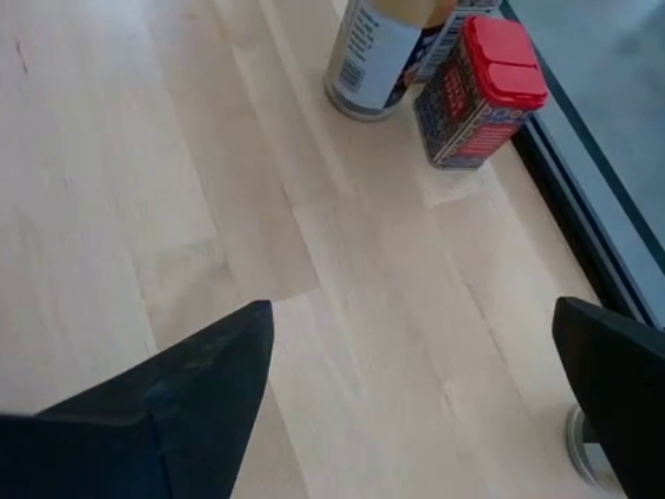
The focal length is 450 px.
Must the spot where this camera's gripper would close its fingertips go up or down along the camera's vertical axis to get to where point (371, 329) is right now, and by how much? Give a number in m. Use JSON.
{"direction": "down", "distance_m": 0.029}

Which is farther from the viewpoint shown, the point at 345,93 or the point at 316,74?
the point at 316,74

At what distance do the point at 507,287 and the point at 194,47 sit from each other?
0.887 feet

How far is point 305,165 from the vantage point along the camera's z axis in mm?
302

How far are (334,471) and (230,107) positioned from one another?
0.759ft

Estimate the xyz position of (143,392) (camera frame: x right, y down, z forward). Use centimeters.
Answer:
(-2.7, 2.1, 6.7)

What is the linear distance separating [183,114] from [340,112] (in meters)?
0.10

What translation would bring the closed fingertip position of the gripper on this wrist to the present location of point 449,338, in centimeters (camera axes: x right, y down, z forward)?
(5.5, 3.8, 17.2)

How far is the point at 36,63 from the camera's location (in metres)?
0.28

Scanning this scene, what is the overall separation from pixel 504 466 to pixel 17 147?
33.1cm

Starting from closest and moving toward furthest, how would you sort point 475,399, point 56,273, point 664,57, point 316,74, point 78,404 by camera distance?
point 78,404, point 56,273, point 475,399, point 316,74, point 664,57

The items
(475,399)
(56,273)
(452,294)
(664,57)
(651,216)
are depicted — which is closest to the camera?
(56,273)

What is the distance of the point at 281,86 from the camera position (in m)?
0.32

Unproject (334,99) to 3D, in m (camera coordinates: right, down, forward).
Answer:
(0.002, -0.106, 0.319)

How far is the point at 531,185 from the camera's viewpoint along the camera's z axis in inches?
13.58

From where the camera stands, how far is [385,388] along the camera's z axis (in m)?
0.26

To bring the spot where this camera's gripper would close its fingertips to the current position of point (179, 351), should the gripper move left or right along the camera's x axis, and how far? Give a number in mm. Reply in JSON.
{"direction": "left", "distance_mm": 45}

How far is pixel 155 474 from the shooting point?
64mm

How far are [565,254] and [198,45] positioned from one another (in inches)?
11.94

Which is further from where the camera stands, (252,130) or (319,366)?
(252,130)

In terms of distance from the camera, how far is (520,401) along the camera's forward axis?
27.5cm

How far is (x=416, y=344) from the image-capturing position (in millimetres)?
274

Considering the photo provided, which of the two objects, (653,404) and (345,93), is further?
(345,93)

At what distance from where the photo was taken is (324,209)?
29.3cm

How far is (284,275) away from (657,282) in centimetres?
168.8

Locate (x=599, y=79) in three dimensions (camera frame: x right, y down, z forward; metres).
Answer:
(1.128, -0.719, 1.822)

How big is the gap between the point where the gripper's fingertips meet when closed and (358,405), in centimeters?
16.0
